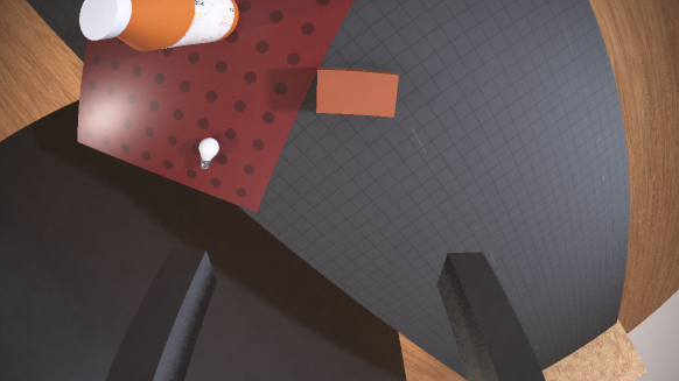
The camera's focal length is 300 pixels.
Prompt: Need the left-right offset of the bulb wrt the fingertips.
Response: left 14 centimeters

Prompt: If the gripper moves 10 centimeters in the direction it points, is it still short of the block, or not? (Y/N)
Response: Y

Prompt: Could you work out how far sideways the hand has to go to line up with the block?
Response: right 3 centimeters

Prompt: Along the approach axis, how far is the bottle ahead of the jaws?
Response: 10 centimeters

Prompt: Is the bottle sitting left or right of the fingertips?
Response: left

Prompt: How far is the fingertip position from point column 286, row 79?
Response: 25 centimeters

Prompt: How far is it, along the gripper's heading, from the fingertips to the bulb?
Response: 23 centimeters

